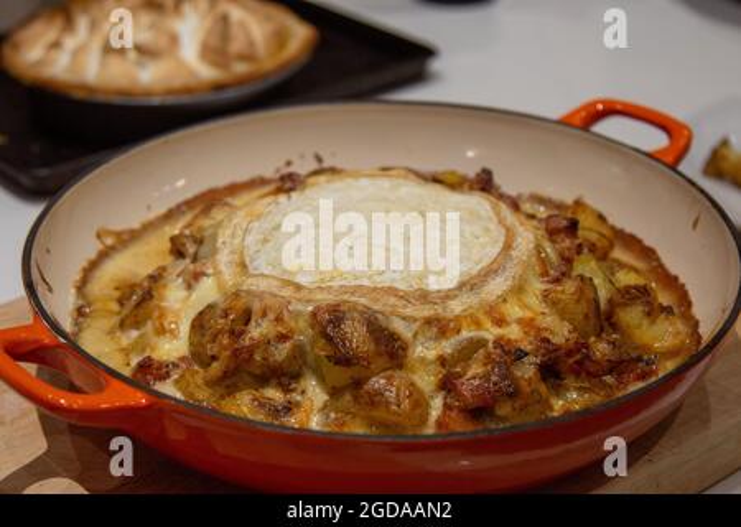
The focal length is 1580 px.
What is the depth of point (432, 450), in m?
0.540
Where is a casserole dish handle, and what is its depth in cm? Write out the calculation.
Pixel: (638, 114)
Edge pixels: (568, 112), (690, 142)
Span in pixels = √((690 − 568)² + (142 − 112)²) = 126 px
Actual span ≈ 6.0 cm
Depth = focal length × actual span ÷ span in pixels = 1580 × 6.0 ÷ 126 = 75.2 cm
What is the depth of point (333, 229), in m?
0.657
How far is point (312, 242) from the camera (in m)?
0.651
